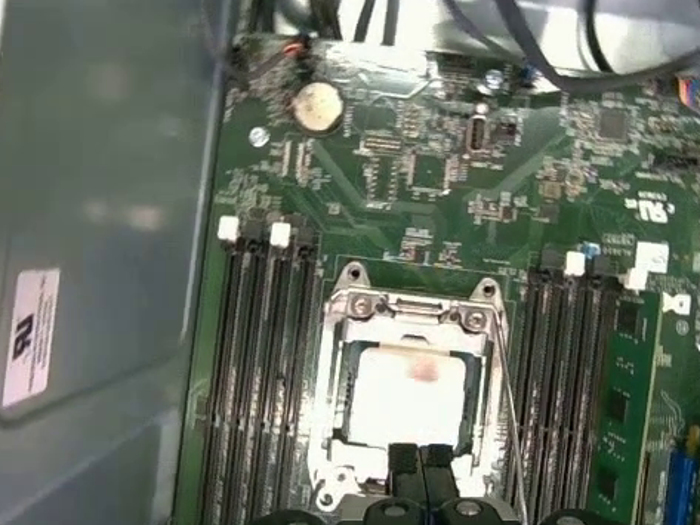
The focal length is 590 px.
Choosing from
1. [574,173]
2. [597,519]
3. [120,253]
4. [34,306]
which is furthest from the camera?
[574,173]

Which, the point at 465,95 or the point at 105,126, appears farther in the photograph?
the point at 465,95

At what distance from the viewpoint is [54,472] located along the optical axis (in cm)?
15.9

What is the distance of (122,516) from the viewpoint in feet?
0.69

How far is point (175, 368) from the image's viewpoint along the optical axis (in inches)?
9.33

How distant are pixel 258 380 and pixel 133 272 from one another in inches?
3.07

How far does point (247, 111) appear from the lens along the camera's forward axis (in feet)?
0.81

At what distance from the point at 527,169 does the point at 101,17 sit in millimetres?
165

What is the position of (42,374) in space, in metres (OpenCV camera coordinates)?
(-0.074, 0.027, 0.146)

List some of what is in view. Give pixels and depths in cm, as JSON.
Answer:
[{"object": "cpu cover", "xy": [412, 312], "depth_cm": 23.7}, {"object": "green motherboard", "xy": [421, 163], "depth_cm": 24.2}]

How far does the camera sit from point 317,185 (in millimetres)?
245

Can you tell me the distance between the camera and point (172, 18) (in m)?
0.19

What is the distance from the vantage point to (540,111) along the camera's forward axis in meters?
0.24

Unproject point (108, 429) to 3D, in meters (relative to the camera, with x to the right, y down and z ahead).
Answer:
(-0.075, 0.052, 0.188)

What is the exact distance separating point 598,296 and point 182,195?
0.552 feet

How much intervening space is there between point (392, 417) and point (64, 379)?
0.12m

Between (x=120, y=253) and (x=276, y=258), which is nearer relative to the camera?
(x=120, y=253)

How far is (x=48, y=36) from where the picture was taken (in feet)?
0.41
